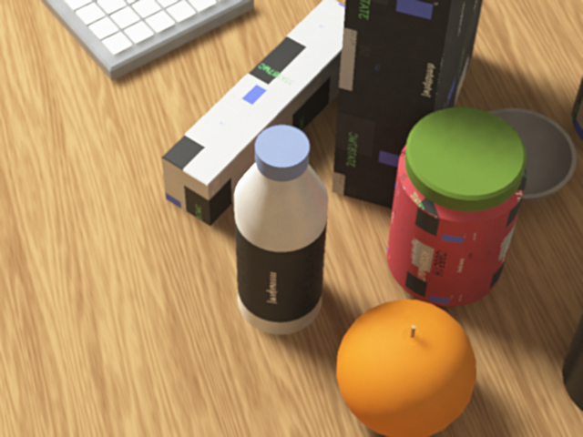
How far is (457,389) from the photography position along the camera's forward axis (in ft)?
2.353

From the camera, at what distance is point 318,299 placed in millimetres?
798

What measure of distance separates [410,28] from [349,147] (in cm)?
12.4

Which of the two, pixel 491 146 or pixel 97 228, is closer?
pixel 491 146

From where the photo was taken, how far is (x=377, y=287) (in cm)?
82.7

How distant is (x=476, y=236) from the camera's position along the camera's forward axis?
749mm

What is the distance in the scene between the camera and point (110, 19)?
0.948 metres

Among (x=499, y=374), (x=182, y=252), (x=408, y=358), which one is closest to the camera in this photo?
(x=408, y=358)

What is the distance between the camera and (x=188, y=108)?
91.6cm

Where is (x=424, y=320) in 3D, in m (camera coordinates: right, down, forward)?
(0.077, 0.059, 0.725)

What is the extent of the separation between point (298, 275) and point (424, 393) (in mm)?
106

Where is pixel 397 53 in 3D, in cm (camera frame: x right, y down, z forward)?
(6.3, -9.8, 74.3)

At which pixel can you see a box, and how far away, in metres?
(253, 109), 0.853 metres

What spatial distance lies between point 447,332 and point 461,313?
0.094 metres

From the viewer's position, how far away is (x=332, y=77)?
90.0 centimetres

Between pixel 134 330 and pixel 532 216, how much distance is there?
0.928 ft

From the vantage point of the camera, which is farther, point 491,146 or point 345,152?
point 345,152

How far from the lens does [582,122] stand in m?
0.887
